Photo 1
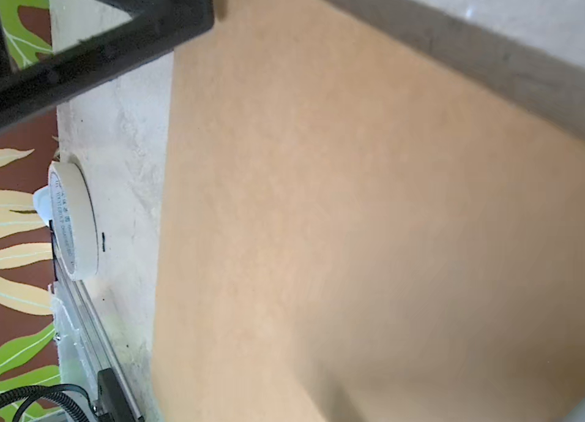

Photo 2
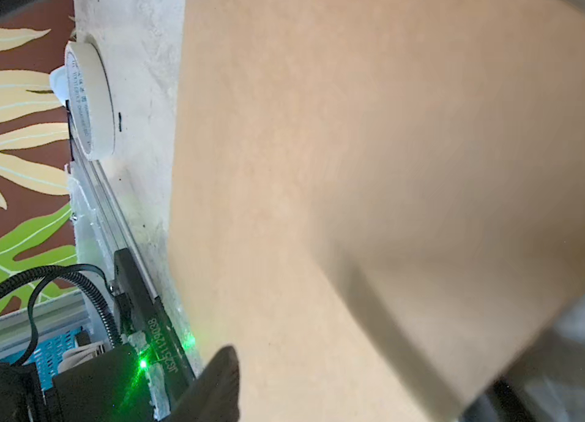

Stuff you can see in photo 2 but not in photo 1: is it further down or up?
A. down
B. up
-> A.
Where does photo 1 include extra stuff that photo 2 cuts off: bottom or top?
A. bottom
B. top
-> B.
